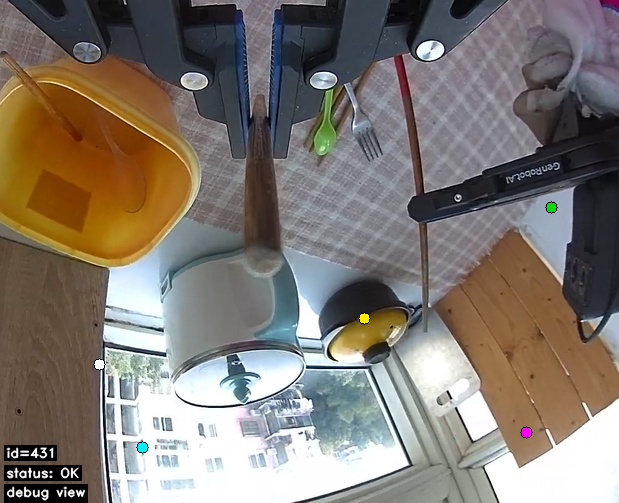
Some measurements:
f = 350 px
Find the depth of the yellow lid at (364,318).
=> The camera is 0.539 m from the yellow lid at (364,318).
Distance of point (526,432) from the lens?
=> Point (526,432) sits about 0.525 m away.
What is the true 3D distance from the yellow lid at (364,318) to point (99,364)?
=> 0.387 m
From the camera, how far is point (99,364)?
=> It's about 0.318 m away.
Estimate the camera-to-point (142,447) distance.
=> Roughly 0.388 m.
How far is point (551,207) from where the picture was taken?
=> Estimated at 0.617 m.
